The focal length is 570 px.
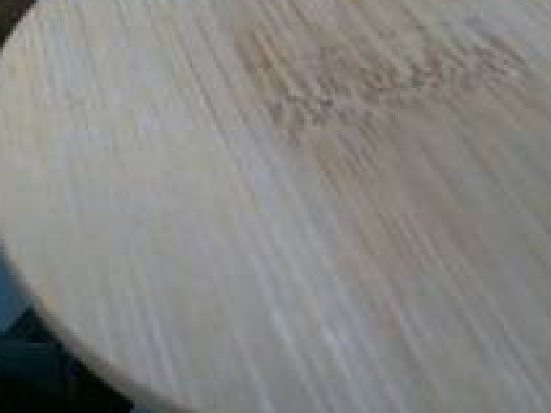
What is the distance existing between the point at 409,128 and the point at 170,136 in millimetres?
17

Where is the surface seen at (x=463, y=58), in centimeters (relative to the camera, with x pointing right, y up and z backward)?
(1.5, 1.2, -4.5)

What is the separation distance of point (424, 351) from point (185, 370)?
0.01 metres

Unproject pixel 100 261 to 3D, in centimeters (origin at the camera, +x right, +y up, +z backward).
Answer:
(-1.1, -0.3, -3.5)

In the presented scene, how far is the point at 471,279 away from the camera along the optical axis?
3.3cm

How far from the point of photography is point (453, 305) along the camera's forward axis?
32 millimetres

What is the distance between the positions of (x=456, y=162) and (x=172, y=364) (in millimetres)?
23

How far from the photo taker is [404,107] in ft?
0.14

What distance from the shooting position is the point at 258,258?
1.37 inches

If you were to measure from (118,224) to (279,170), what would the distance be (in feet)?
0.04

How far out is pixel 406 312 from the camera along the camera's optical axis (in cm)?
3.2

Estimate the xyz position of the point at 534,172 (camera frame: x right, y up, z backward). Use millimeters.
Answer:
(17, 2, -38)

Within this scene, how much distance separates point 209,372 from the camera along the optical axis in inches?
1.21

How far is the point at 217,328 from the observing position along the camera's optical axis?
3.2 cm

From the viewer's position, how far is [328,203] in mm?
37

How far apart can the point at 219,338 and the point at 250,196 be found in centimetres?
1.0

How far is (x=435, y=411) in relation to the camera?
29mm
